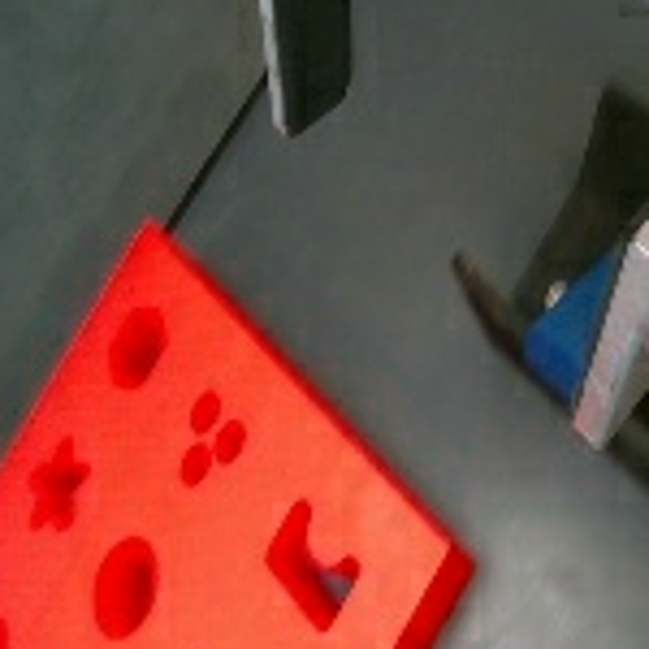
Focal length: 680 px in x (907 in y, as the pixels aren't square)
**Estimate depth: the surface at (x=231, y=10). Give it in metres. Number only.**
0.442

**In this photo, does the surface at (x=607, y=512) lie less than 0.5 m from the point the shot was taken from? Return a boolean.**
True

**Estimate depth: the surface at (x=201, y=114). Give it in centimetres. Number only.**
44.9

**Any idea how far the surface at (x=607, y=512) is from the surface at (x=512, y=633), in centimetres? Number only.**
6.1

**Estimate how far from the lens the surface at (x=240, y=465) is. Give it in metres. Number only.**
0.331

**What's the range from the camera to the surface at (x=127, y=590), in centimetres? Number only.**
36.2

